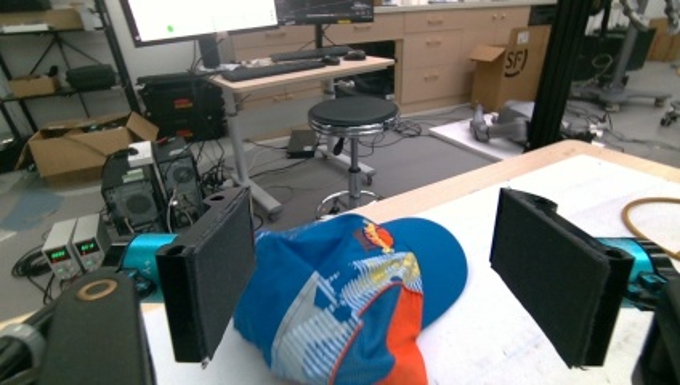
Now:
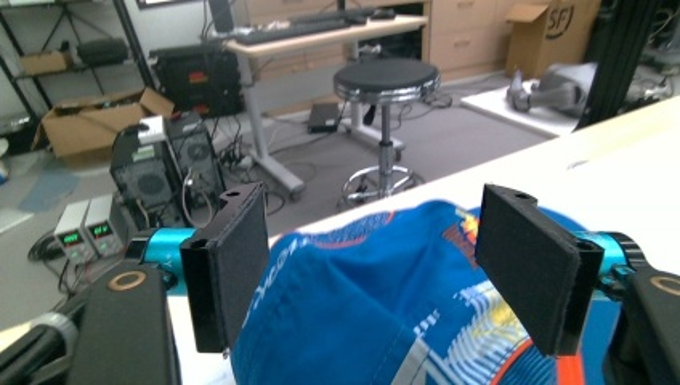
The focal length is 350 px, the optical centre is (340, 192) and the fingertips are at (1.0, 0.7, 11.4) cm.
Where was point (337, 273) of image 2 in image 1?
[283, 246]
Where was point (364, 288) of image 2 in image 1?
[298, 255]
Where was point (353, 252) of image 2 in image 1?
[293, 238]
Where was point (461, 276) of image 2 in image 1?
[356, 255]
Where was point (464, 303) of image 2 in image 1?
[353, 268]
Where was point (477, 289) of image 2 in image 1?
[363, 261]
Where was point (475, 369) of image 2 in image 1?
[357, 301]
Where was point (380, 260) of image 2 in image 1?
[307, 242]
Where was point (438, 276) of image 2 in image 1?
[343, 254]
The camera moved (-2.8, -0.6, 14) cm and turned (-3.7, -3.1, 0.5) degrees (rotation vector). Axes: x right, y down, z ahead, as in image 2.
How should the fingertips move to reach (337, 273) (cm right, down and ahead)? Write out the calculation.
Same point in image 1: (283, 246)
Lens distortion: small
With the camera's turn undone = (283, 246) rotated by (3.7, 3.1, -0.5) degrees = (303, 223)
Parallax in y = 223 - 273 = -50 px
Pixels from centre = 223 - 192 = 31 px
Depth = (focal length * move down - pixels from centre * move ahead) / parallax = (350 * (-0.6) - 31 * 14) / (-50) = (-210 - 434) / (-50) = -644 / (-50) = 12.9 cm
Right of the camera = (x - centre x) * depth / focal length = (337 - 340) * 12.9 / 350 = -0.1 cm
Down from the camera = (y - centre y) * depth / focal length = (273 - 192) * 12.9 / 350 = 3.0 cm
Offset = (right, down, depth) - fingertips = (-0.1, 3.0, 12.9) - (1.0, 0.7, 11.4) = (-1.1, 2.3, 1.5) cm
Between the fingers? no
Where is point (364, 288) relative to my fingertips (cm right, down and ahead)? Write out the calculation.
Same point in image 1: (298, 255)
Lens distortion: small
With the camera's turn undone = (298, 255) rotated by (3.7, 3.1, -0.5) degrees = (318, 232)
Parallax in y = 232 - 288 = -56 px
Pixels from centre = 232 - 192 = 40 px
Depth = (focal length * move down - pixels from centre * move ahead) / parallax = (350 * (-0.6) - 40 * 14) / (-56) = (-210 - 560) / (-56) = -770 / (-56) = 13.8 cm
Right of the camera = (x - centre x) * depth / focal length = (364 - 340) * 13.8 / 350 = 0.9 cm
Down from the camera = (y - centre y) * depth / focal length = (288 - 192) * 13.8 / 350 = 3.8 cm
Offset = (right, down, depth) - fingertips = (0.9, 3.8, 13.8) - (1.0, 0.7, 11.4) = (-0.1, 3.1, 2.4) cm
Between the fingers? no
